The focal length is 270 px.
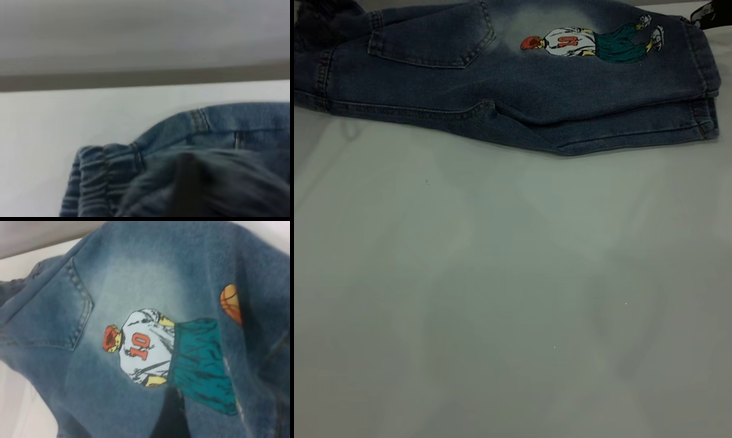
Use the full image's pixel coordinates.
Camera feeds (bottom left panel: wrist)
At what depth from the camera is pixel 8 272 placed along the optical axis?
630 mm

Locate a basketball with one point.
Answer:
[231,302]

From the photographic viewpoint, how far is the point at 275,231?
0.230 m

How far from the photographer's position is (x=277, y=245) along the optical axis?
0.743ft
